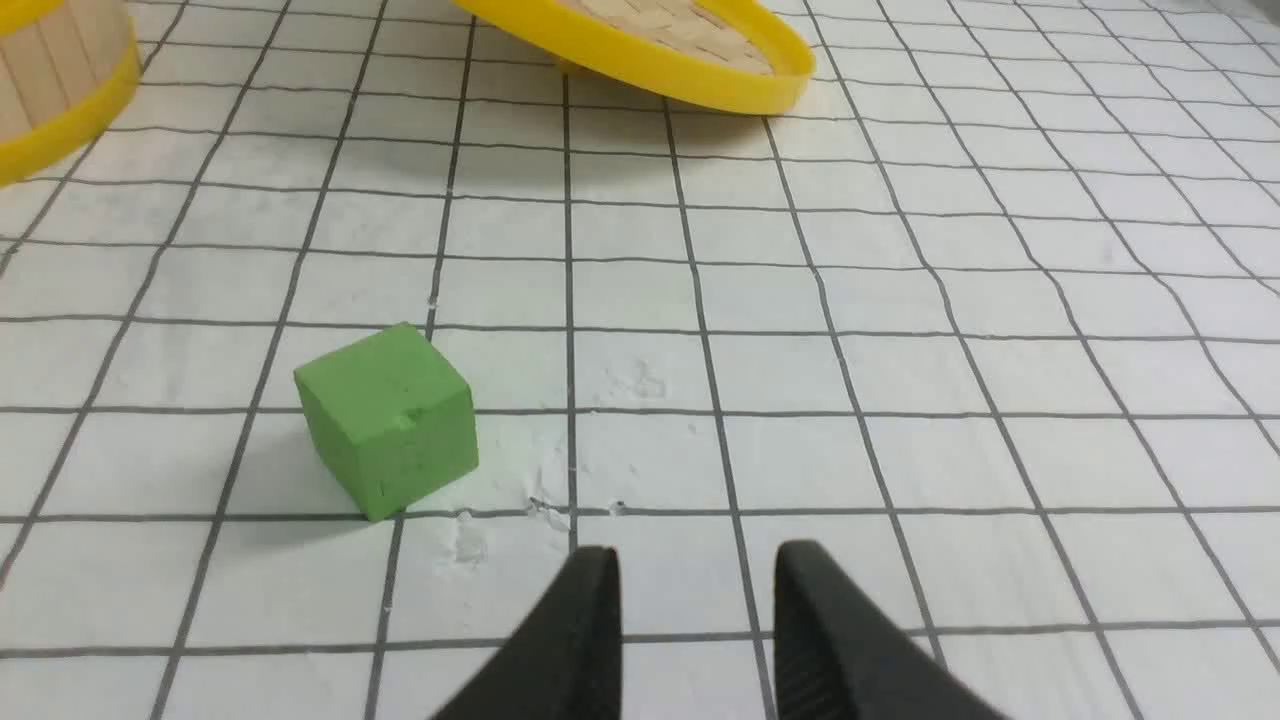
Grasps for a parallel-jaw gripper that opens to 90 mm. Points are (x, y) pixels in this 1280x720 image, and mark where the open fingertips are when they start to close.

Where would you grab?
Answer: [[299, 493], [478, 400]]

